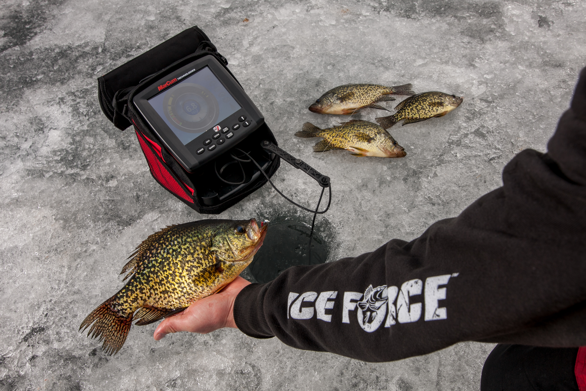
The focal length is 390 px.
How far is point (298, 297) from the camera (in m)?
0.549
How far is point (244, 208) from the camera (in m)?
0.889
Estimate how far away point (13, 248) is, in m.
0.869
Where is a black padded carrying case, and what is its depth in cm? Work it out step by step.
Pixel: (149, 142)
Endpoints: (136, 57), (224, 208)
Size in the image = sqrt((224 - 136)^2 + (208 - 57)^2) = 175 px
Real size ≈ 35.0 cm
Depth = focal length * real size / size in the image = 390 * 35.0 / 175 = 78.0 cm
